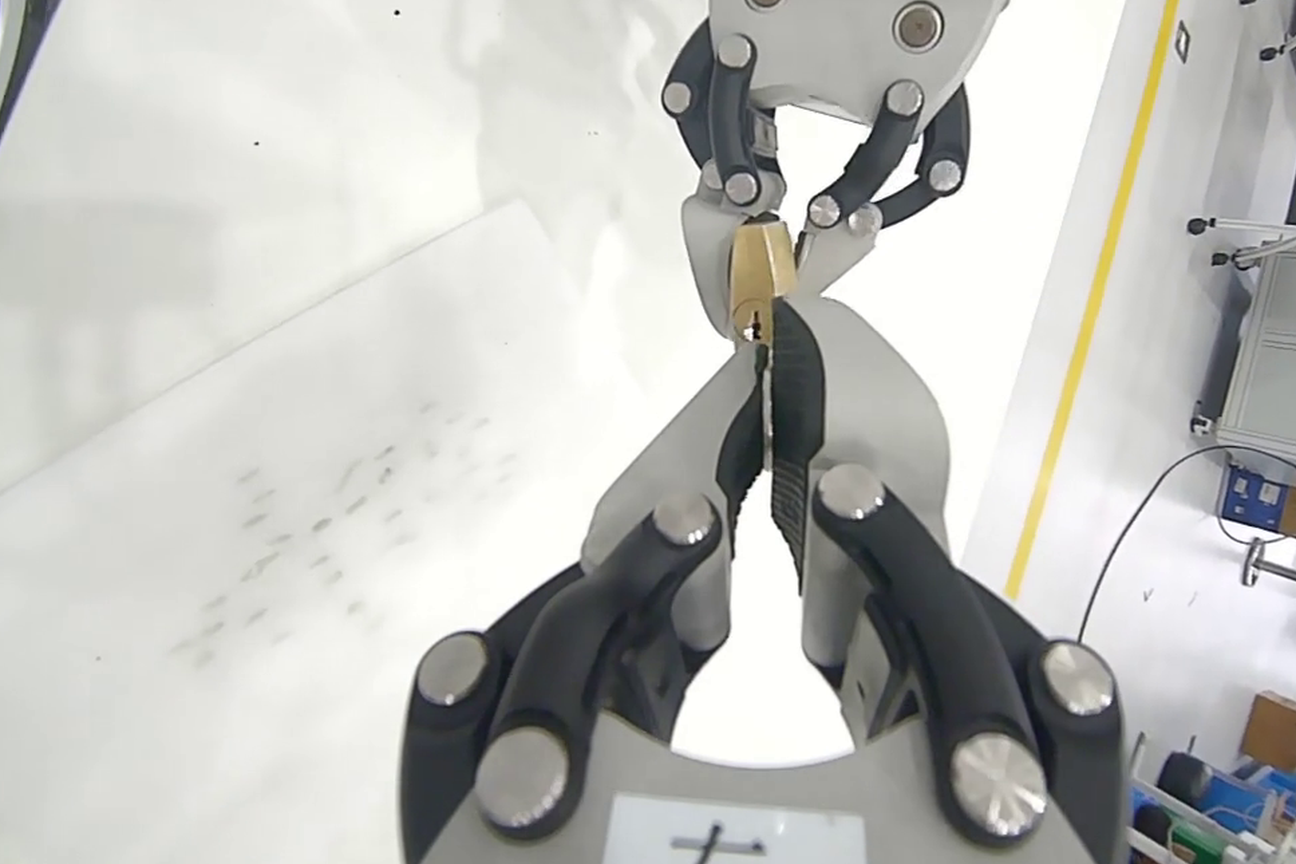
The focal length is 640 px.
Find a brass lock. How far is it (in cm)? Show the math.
Pixel: (761, 273)
Edges: (729, 281), (795, 281)
Size in pixels = 795 − 729 = 66 px
Real size ≈ 2.0 cm
Depth = focal length × real size ÷ size in pixels = 640 × 2.0 ÷ 66 = 19.4 cm
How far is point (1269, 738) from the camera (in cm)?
446.1
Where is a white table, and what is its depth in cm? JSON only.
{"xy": [279, 4], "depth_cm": 22.8}
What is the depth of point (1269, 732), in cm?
446.9
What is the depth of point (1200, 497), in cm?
299.8
